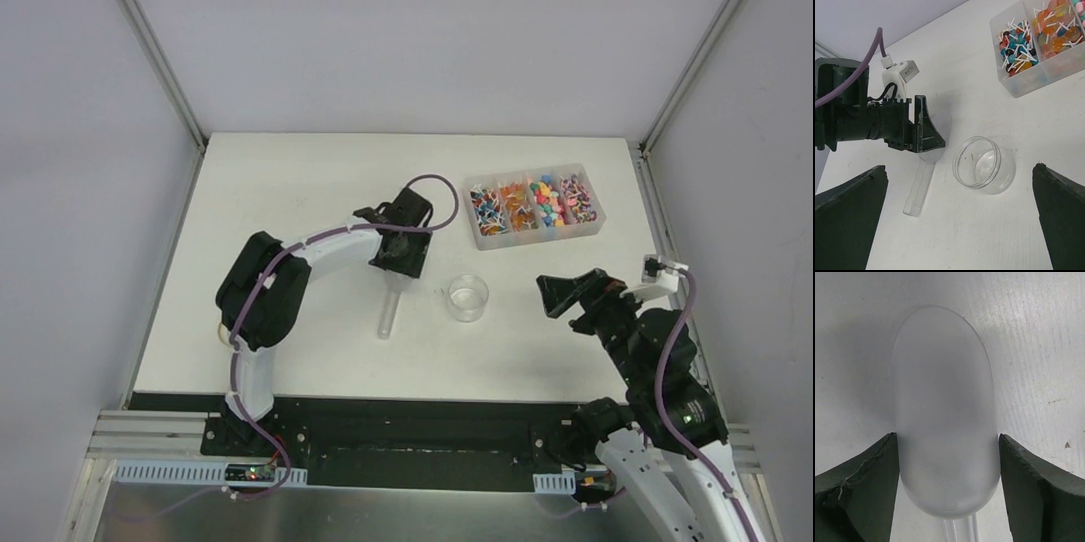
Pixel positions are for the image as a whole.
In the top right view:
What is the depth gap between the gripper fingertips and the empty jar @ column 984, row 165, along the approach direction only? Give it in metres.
0.165

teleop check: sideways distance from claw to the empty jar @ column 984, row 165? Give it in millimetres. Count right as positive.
43

